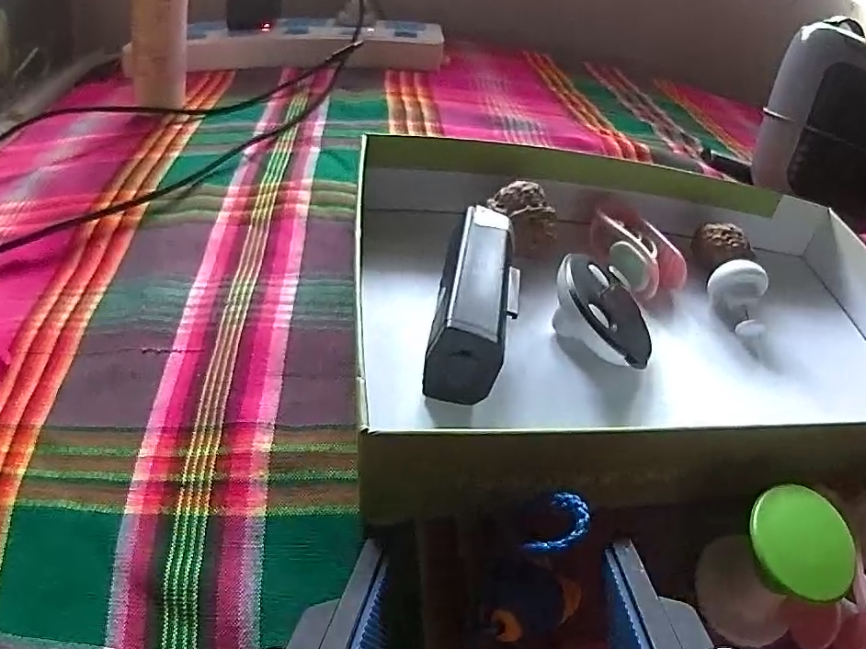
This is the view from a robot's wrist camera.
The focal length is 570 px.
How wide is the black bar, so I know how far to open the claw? ~0.8 inches.
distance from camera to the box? ~4.9 inches.
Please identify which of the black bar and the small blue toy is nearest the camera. The small blue toy.
